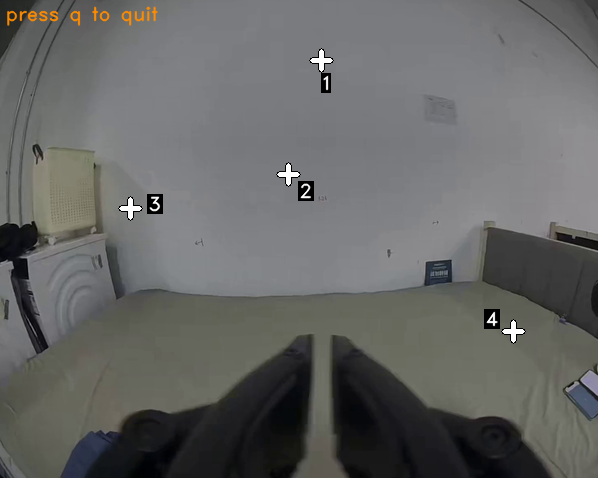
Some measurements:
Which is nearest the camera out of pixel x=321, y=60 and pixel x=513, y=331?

Pixel x=513, y=331 is closer.

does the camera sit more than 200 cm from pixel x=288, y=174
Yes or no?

no

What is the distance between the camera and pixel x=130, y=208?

Somewhere near 114.0 cm.

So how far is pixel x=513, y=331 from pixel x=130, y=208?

Approximately 187.8 cm.

